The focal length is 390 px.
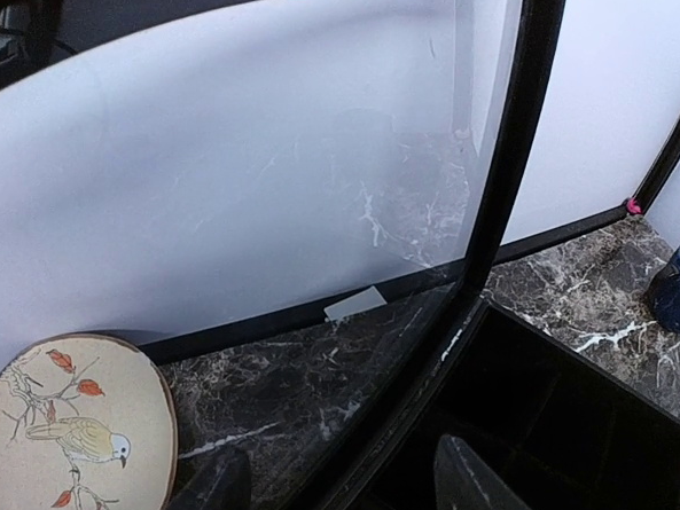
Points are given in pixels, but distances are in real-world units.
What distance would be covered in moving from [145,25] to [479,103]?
24.5 cm

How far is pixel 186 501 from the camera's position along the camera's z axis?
62mm

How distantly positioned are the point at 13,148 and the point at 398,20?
9.58 inches

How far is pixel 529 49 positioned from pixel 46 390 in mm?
433

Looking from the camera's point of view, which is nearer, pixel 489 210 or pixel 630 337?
pixel 489 210

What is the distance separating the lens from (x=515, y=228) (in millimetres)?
459

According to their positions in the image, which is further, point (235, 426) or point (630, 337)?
point (630, 337)

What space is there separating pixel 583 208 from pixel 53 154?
631mm

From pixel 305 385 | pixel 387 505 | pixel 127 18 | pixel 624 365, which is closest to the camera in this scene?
pixel 127 18

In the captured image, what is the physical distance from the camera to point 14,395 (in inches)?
9.81

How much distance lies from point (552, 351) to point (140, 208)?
0.322m

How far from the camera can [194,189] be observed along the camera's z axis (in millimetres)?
248

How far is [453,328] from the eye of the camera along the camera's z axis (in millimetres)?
277

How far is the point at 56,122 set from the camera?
172 millimetres

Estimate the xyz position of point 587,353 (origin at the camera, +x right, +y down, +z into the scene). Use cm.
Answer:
(26.6, 10.6, 35.6)

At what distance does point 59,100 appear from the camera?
164mm

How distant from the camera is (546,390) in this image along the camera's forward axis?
28.0cm

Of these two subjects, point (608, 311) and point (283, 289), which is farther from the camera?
point (608, 311)

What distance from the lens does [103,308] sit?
28.7cm

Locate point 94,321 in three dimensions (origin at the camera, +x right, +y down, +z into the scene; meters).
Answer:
(-0.213, 0.058, 0.293)

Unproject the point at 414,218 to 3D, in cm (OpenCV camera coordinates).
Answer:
(7.0, -3.4, 36.3)

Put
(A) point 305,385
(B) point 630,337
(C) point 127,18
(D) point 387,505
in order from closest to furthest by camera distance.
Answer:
(C) point 127,18
(D) point 387,505
(A) point 305,385
(B) point 630,337

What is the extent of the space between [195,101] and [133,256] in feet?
0.424
